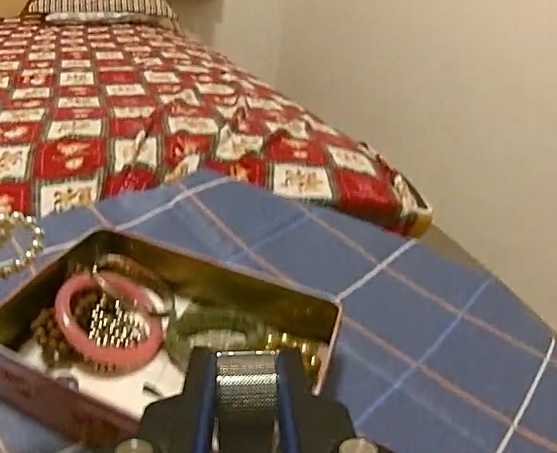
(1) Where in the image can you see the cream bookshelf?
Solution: No cream bookshelf in this image.
(2) Please report the distance between the lens and the spot at (272, 34). Give it in cm.
Solution: 257.1
(3) For this photo, is the spot at (406, 264) or the spot at (440, 422) closer to the camera?
Solution: spot at (440, 422)
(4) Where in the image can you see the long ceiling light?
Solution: Not visible.
(5) Give a pixel on the open tin box, and its distance along the optical axis in cm.
Solution: (8, 372), 22.9 cm
